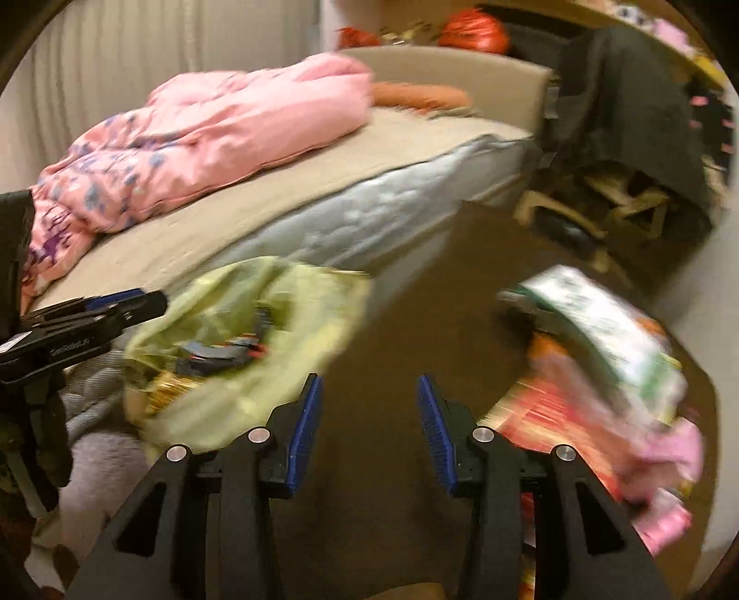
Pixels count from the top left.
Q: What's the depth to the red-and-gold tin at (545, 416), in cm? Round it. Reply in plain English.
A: About 11 centimetres from the camera.
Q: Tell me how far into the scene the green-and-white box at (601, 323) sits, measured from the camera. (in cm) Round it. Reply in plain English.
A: Roughly 16 centimetres from the viewpoint.
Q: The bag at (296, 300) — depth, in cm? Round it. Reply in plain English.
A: I'd estimate 24 centimetres.
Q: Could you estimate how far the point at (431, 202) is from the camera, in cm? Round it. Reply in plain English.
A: Around 50 centimetres.
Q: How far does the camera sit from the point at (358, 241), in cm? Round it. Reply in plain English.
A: About 41 centimetres from the camera.
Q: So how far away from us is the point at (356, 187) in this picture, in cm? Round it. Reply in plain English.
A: I'd estimate 40 centimetres.
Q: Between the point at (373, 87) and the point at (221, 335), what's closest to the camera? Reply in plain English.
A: Pretty sure it's the point at (221, 335).
